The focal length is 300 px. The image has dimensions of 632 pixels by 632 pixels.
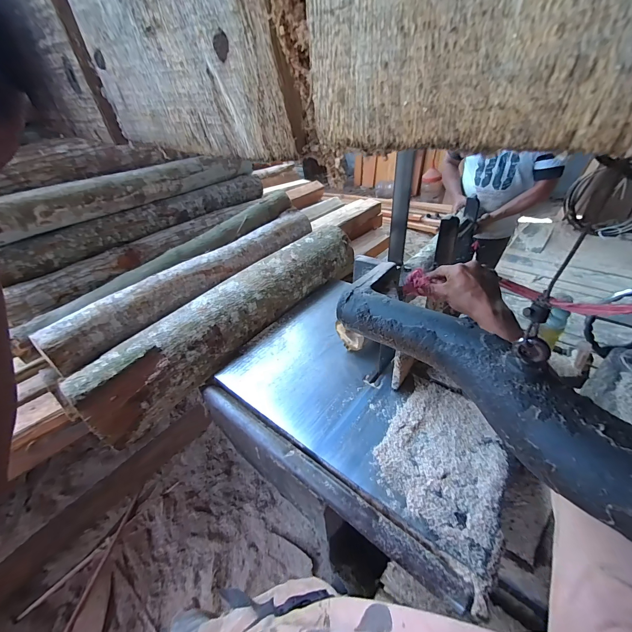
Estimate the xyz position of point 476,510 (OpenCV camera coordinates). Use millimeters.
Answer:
(306, 370, 568)

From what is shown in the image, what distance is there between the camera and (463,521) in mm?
557

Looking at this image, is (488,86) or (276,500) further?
(276,500)

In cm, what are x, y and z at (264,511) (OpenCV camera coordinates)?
(-21.8, 82.7, 126.1)

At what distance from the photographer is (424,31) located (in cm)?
6.6

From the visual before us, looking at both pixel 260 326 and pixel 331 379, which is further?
pixel 260 326

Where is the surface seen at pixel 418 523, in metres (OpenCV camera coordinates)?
(0.194, 0.391, 0.563)

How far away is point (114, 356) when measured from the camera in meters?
0.800

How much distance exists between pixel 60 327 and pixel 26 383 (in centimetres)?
45.0

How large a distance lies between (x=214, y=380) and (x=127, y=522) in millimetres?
885

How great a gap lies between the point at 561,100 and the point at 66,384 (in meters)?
0.959

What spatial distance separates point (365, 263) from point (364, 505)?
1.592ft

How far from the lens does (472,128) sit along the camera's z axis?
7.0 cm

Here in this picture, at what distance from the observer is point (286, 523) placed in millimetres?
1216

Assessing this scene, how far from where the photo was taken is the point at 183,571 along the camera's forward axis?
1.143 m

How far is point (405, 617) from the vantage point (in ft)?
0.980

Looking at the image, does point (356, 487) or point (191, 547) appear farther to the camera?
point (191, 547)

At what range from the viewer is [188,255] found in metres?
1.123

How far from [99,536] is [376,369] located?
131.1 centimetres

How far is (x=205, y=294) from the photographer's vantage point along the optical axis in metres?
1.007

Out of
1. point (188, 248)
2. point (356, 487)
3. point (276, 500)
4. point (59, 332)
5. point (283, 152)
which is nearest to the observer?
point (283, 152)

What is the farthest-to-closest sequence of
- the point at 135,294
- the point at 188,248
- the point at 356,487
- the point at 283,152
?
the point at 188,248 > the point at 135,294 > the point at 356,487 > the point at 283,152

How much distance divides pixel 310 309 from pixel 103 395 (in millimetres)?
680
